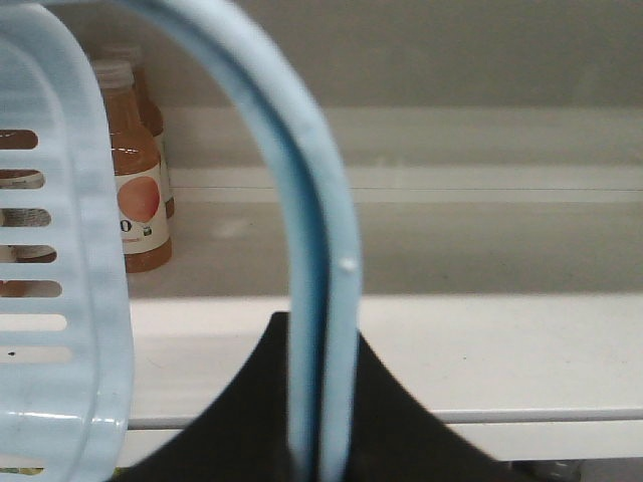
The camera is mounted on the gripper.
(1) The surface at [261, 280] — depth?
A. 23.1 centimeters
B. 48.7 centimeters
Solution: B
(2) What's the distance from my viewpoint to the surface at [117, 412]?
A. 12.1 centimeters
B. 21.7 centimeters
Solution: B
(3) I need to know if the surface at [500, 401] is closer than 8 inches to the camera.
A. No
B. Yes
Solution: A
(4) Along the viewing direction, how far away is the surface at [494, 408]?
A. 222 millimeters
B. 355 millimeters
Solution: B
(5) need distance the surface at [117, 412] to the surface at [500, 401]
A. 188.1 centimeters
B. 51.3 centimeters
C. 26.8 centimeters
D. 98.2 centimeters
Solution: C
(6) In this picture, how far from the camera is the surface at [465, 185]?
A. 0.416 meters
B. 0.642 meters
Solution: B
